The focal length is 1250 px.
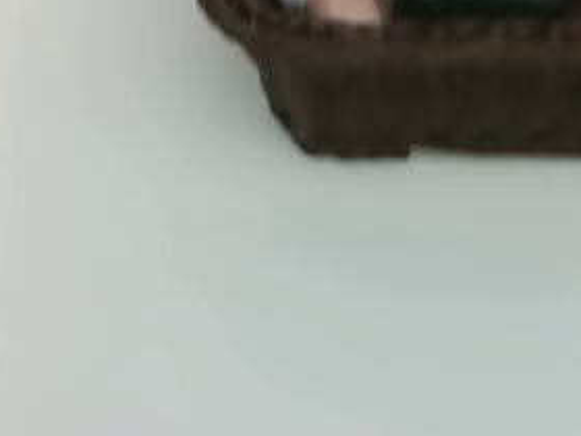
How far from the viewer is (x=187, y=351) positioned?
445mm

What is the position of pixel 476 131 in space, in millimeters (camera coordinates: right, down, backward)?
(70, -32, -469)

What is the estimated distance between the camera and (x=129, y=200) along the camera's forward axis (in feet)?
1.572

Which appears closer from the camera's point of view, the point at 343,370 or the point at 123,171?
the point at 343,370

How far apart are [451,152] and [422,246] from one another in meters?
0.045

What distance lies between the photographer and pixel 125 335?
0.448m

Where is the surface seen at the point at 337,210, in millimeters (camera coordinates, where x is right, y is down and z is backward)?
(18, -3, -478)

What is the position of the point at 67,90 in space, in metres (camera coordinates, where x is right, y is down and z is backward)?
(-0.087, -0.050, -0.506)

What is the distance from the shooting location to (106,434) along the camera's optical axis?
16.87 inches

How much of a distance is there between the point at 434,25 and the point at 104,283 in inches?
6.00

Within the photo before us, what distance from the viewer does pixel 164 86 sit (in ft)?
1.667

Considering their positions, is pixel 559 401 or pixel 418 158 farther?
pixel 418 158

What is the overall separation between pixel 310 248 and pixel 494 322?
74 millimetres

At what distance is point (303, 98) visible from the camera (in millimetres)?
444

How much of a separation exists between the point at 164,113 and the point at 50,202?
0.189ft

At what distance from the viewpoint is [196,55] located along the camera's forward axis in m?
0.517

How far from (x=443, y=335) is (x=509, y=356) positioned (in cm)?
2.5

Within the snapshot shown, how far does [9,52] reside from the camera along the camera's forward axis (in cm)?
51.6

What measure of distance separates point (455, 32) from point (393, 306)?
0.359 feet

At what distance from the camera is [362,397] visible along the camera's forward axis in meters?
0.436
